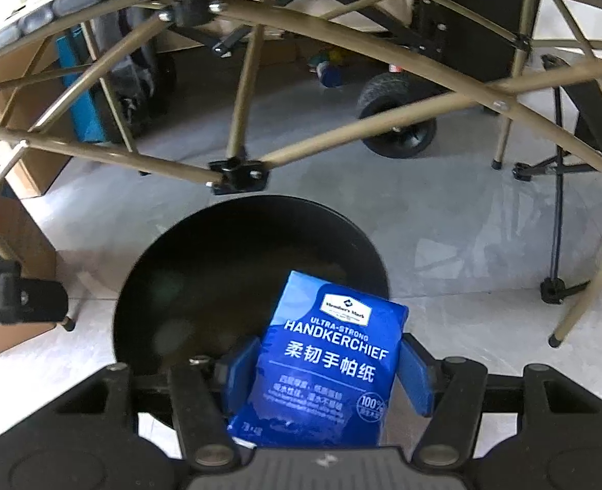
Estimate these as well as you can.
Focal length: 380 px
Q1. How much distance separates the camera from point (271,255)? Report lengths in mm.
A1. 404 mm

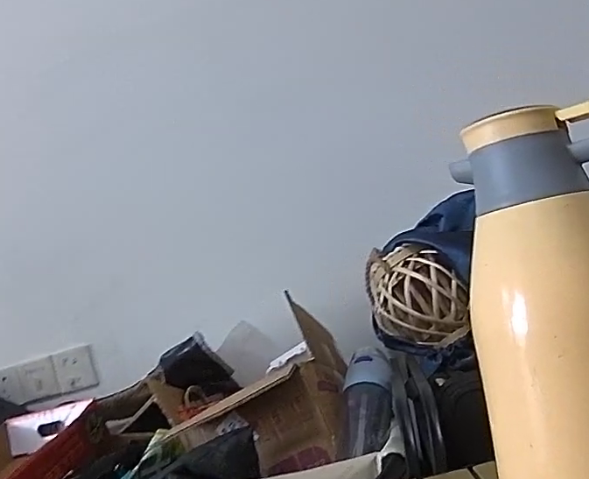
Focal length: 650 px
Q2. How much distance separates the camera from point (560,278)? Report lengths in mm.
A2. 402 mm

